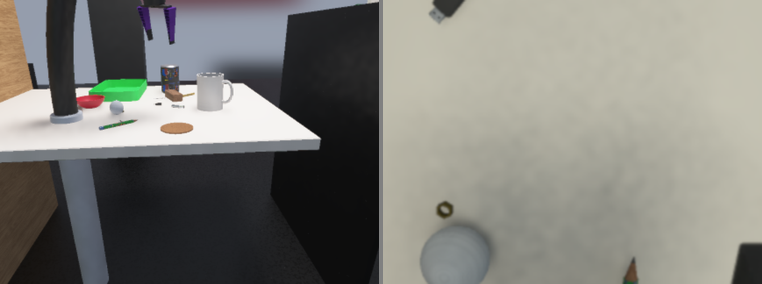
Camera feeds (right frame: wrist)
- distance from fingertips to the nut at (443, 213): 24.8 cm.
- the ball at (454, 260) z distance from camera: 33.5 cm.
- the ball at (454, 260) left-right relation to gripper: Left.
